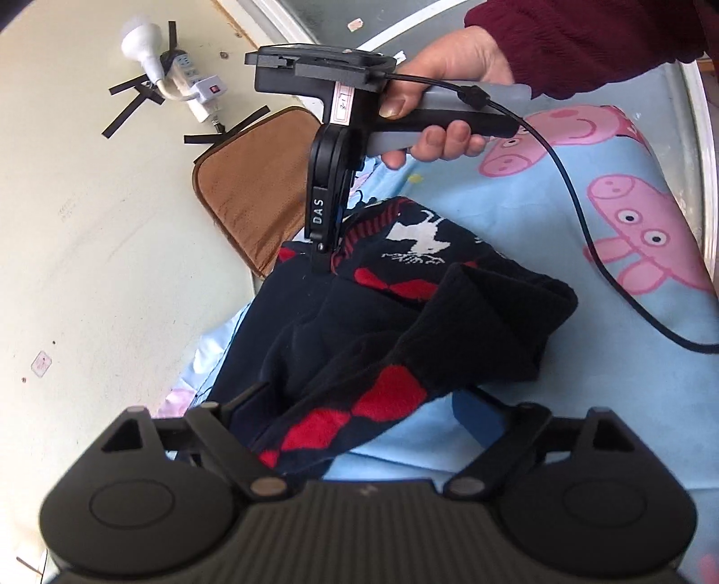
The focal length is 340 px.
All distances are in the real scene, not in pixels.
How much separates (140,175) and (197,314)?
250mm

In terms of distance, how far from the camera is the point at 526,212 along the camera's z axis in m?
0.256

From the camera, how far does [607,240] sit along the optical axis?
0.184 meters

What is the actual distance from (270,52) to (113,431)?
0.638 feet

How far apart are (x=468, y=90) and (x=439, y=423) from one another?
0.617 feet

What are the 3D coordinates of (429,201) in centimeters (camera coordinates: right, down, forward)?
(7.2, -12.4, 37.5)

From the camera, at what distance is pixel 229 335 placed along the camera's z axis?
1.580 ft

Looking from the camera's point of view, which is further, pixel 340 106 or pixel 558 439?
pixel 340 106

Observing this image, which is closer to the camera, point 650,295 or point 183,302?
point 650,295

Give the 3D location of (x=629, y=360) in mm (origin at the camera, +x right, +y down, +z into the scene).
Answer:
(127, 25, 125)

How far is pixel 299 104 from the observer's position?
66.0 cm

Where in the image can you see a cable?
(588, 236)

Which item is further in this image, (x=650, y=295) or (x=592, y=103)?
(x=592, y=103)

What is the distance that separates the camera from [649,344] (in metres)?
0.123

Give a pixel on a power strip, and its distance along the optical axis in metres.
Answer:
[189,86], 0.429 metres

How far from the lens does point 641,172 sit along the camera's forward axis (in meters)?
0.203

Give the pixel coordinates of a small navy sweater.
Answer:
[360,324]

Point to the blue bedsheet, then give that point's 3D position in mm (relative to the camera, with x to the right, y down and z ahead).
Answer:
[562,360], at (98, 26, 149)

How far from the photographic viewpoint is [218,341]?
473 millimetres

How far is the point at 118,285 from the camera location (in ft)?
1.278

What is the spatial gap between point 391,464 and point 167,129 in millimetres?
601
